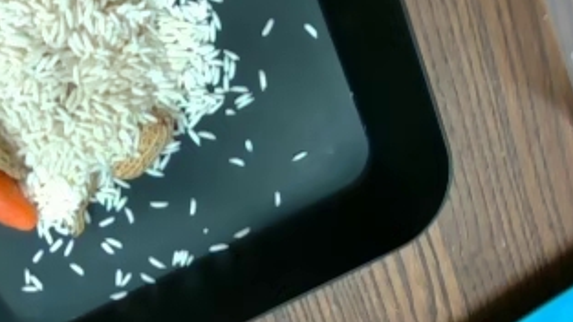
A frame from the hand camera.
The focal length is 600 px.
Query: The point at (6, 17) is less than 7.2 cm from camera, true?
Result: no
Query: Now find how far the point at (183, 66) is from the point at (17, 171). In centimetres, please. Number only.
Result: 6.4
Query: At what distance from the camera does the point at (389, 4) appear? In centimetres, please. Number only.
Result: 18.5
